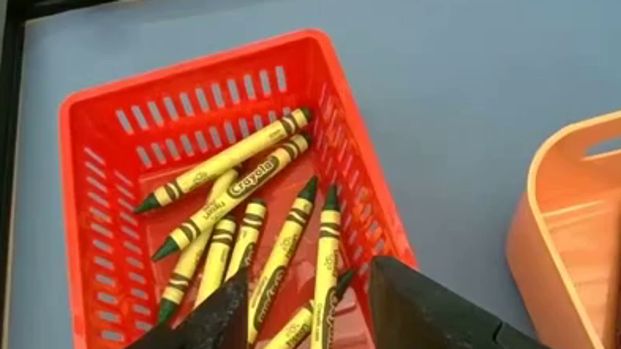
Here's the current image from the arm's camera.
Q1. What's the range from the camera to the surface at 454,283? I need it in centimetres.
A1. About 23 cm from the camera.

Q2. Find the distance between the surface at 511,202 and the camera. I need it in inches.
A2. Roughly 9 in.

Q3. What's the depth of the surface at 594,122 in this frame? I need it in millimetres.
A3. The depth is 189 mm.

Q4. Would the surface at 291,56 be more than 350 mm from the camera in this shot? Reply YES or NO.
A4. NO.

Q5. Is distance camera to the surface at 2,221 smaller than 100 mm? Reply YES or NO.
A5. NO.

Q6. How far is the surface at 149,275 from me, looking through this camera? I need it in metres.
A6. Roughly 0.22 m.

